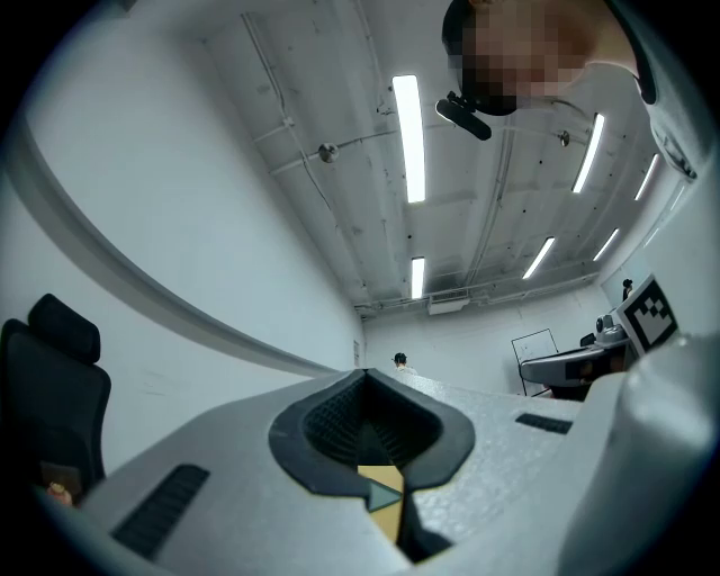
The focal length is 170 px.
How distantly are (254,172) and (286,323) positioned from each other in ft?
4.96

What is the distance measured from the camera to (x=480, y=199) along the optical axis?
2252 mm

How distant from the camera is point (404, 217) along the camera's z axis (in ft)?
8.32

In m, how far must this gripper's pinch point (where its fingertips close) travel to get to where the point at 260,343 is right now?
1.48

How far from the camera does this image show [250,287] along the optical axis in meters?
1.18

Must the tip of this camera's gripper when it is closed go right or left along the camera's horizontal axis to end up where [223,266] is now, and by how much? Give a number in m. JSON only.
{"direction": "left", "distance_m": 0.939}

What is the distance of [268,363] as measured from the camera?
1343mm

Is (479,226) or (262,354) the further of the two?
(479,226)

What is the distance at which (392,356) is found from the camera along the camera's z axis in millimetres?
4043

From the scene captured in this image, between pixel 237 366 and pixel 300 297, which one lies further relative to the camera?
pixel 300 297

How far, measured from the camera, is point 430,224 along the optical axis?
265.5cm

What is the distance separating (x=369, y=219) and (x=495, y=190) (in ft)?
6.70

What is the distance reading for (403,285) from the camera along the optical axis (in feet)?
12.11

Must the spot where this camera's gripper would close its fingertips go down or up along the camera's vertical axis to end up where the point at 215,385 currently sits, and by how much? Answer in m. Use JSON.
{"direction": "down", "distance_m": 0.603}

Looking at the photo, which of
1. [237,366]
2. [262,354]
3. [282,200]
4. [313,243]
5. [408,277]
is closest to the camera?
[237,366]

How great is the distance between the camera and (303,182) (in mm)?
1766

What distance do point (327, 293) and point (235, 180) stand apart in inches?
76.77

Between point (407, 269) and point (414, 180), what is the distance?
208.3cm

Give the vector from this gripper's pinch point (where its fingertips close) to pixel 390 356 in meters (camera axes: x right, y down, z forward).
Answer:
(0.733, 1.723, 3.941)

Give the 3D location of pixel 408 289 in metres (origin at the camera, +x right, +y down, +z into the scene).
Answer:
(1.101, 0.094, 3.846)

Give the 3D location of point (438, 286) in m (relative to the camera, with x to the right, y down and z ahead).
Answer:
(1.980, 0.017, 4.157)

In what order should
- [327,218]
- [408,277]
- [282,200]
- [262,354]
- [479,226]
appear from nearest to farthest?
[262,354] < [282,200] < [327,218] < [479,226] < [408,277]

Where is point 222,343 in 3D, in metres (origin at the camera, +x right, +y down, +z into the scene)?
(-0.972, 0.406, 0.955)

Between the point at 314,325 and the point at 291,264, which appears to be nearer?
the point at 291,264

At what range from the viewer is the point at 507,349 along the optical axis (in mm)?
3315

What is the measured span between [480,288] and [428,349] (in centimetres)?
214.7

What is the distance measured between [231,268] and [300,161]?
1254 millimetres
